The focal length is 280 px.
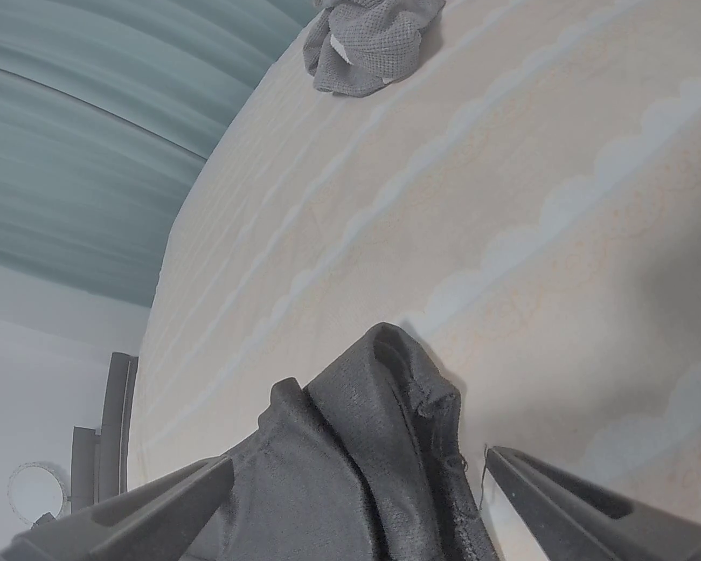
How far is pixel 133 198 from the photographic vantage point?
1.40 metres

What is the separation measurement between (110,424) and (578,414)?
2.50m

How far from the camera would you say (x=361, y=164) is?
0.19 metres

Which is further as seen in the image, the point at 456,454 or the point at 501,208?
the point at 501,208

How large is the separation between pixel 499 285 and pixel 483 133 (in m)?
0.08

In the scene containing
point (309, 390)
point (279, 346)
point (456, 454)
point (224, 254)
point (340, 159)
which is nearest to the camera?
point (456, 454)

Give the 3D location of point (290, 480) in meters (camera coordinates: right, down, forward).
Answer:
(-0.032, 0.102, 0.120)

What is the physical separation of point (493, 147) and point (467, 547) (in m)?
0.17

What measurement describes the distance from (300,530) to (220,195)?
570mm

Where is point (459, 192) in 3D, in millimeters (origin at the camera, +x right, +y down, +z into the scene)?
(51, -42, 125)

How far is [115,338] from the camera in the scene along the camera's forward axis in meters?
1.95

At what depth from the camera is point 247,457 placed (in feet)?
0.50

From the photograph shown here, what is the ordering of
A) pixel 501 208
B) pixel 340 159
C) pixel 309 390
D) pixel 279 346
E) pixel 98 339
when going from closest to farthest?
pixel 501 208 → pixel 309 390 → pixel 279 346 → pixel 340 159 → pixel 98 339

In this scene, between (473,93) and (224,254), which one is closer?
(473,93)

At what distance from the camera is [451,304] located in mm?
110

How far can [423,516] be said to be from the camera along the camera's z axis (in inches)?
2.93

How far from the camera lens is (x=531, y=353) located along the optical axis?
0.08m

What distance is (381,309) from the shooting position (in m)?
0.14

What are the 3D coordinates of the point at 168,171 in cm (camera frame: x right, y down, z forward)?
(-97.9, -61.6, 133.5)

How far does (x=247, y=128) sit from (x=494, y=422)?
0.76 metres

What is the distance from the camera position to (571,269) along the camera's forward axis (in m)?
0.08

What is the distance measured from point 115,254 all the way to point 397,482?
2.39 meters

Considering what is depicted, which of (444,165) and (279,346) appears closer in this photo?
(444,165)
